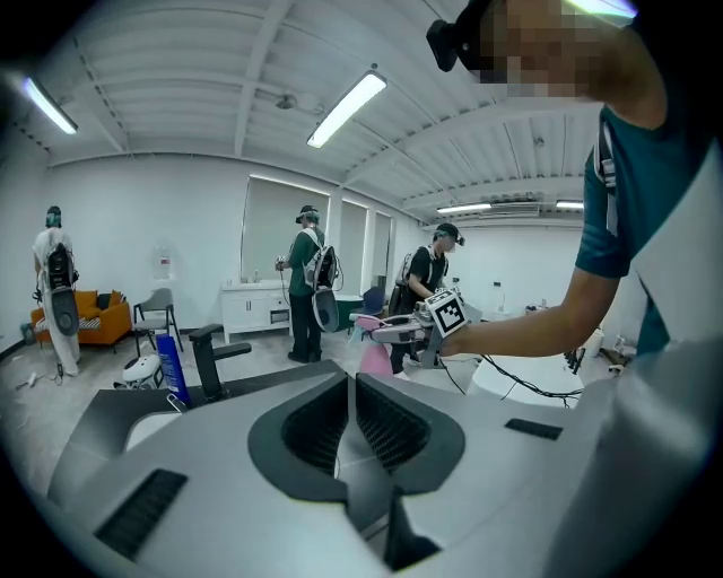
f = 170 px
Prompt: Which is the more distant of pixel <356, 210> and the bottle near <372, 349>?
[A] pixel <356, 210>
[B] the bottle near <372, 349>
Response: A

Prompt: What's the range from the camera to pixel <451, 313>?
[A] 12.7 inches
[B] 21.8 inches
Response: A

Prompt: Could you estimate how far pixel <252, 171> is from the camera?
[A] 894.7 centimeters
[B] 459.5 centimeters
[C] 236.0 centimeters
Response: C

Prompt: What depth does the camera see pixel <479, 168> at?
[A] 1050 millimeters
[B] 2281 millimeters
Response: B

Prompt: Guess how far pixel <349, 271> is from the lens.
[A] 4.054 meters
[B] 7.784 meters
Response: A

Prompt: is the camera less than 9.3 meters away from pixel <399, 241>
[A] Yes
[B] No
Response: A

